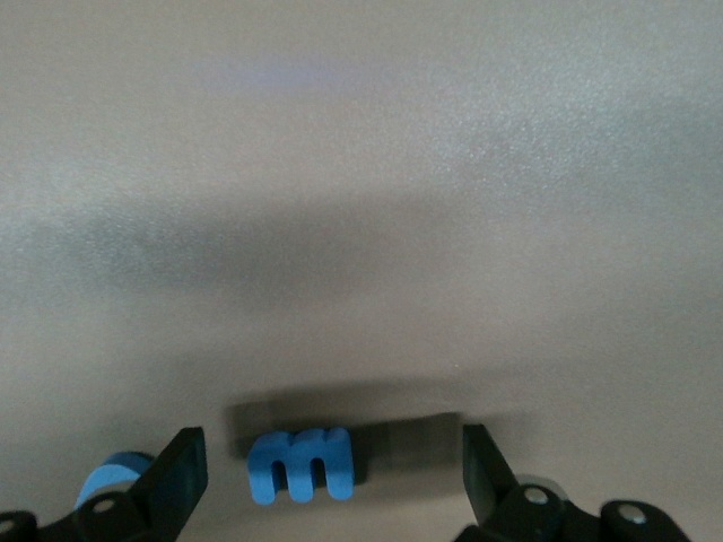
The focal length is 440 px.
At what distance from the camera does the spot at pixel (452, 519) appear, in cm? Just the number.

16.0

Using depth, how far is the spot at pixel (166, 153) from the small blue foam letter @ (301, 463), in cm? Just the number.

11.3

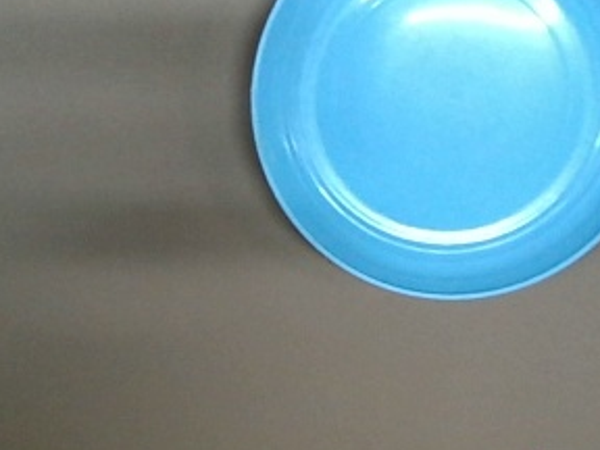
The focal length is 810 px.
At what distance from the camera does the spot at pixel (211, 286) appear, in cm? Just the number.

43.4

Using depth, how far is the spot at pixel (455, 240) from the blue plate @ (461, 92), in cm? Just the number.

7.6

